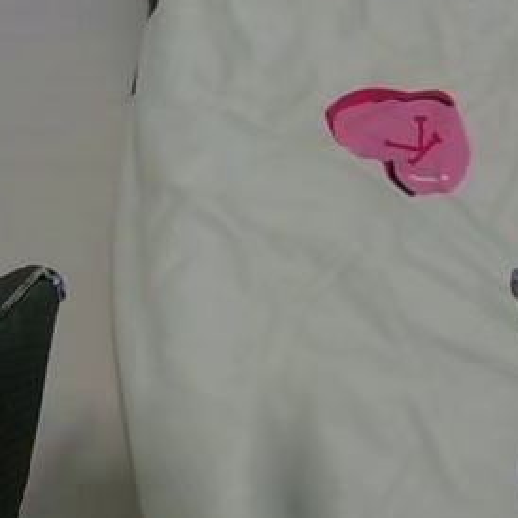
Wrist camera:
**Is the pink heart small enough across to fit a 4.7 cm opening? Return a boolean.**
False

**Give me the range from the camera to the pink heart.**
~37.0 cm

